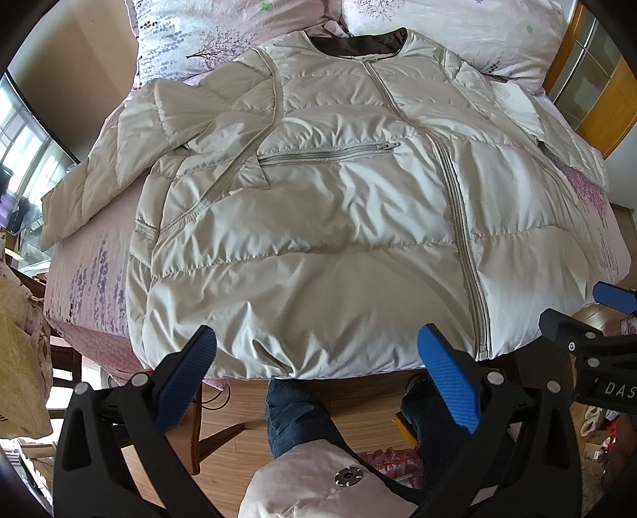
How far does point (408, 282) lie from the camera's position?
6.35 inches

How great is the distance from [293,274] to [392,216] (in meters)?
0.09

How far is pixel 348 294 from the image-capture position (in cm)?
14.9

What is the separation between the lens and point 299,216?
0.592 ft

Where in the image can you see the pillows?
(450, 36)

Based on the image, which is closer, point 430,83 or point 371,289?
point 371,289

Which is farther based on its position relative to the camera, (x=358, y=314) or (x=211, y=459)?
(x=211, y=459)

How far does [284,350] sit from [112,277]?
24.9 centimetres

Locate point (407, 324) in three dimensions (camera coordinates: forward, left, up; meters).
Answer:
(0.138, -0.054, -0.038)

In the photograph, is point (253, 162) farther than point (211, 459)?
No

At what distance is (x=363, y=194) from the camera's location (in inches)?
7.44

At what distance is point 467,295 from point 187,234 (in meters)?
0.22

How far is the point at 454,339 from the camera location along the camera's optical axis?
143 millimetres

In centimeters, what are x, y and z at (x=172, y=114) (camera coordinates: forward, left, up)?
(22.4, 18.1, 18.4)

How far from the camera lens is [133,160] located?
22.3 centimetres

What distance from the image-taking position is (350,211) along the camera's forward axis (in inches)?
7.47

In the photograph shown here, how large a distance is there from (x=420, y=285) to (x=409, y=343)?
0.04 meters

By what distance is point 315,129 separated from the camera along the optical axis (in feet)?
0.67

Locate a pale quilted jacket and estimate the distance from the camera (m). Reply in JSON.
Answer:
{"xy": [318, 222], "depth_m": 0.183}
